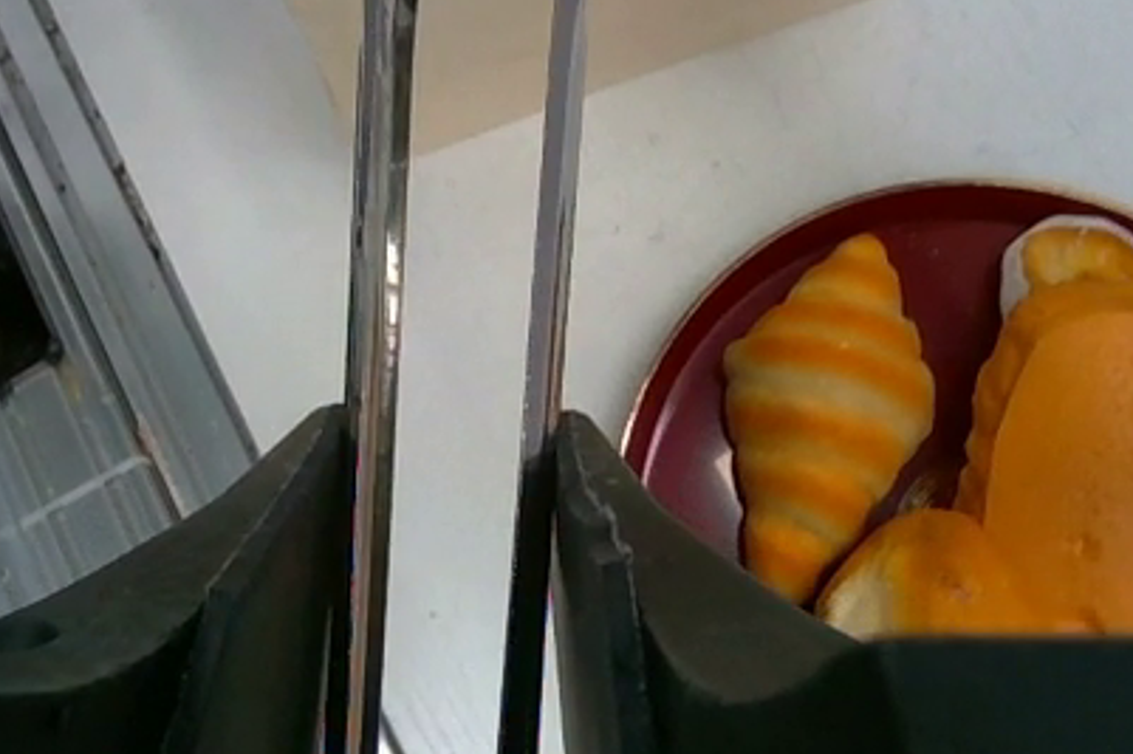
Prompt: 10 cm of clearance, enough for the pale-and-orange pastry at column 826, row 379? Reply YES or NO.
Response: YES

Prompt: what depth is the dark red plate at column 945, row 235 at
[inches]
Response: 19.0

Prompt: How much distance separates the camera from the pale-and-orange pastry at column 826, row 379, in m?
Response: 0.427

